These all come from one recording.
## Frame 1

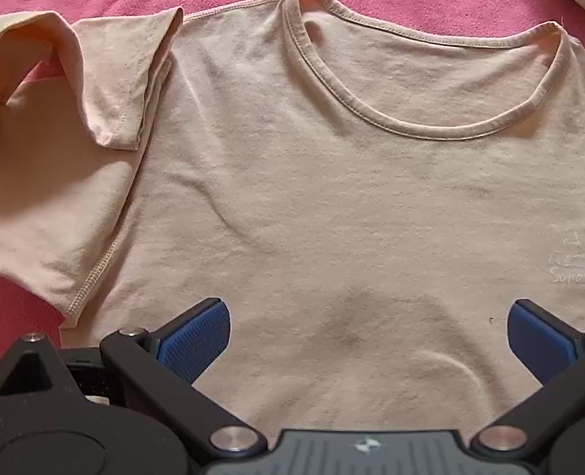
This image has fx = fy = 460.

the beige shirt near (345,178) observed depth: 23.3cm
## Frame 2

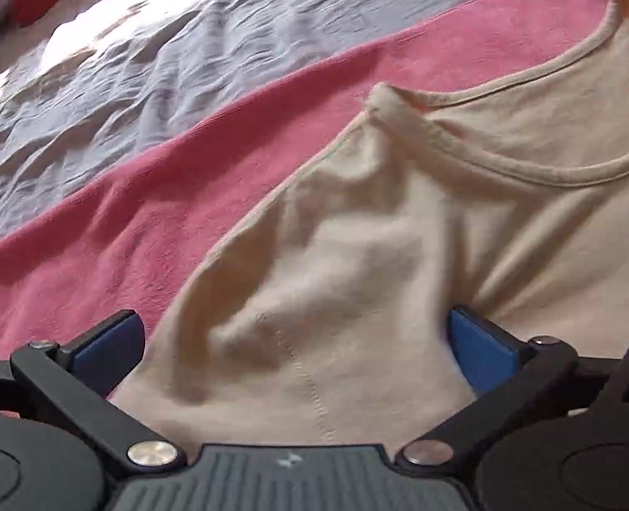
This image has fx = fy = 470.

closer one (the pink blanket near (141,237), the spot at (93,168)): The pink blanket near (141,237)
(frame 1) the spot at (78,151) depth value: 24.3cm
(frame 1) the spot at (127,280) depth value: 23.0cm
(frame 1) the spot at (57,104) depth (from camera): 25.6cm
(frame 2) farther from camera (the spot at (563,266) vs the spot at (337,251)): The spot at (337,251)
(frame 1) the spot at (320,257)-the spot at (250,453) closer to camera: The spot at (250,453)
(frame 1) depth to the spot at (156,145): 24.6cm
